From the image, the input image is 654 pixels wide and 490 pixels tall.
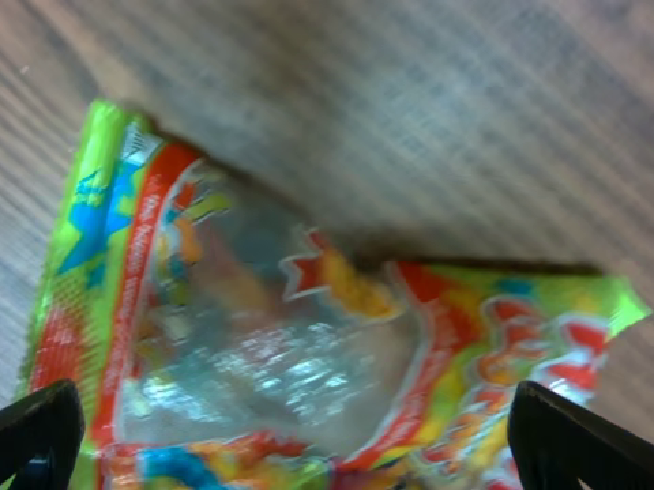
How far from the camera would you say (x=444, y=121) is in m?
0.127

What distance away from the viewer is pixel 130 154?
0.376ft

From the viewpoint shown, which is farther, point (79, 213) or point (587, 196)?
point (587, 196)

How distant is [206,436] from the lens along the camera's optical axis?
0.130 meters

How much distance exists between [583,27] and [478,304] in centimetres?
8.0

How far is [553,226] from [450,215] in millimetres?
32

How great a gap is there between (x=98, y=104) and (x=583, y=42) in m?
0.133

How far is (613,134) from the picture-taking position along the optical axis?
0.432 ft

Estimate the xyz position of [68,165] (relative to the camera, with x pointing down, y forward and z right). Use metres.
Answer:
(-0.023, 0.124, -0.076)

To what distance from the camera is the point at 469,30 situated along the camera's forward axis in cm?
12.0

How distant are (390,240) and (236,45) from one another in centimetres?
7.1

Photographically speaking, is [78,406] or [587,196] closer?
[78,406]

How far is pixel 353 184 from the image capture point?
0.430 feet

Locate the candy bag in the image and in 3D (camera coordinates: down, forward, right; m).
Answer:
(311, 353), at (0.031, 0.129, -0.005)

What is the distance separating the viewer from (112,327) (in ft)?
0.396

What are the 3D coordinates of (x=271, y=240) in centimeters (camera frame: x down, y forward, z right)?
(-0.1, 12.5, -1.6)

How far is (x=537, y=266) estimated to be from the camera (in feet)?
0.469
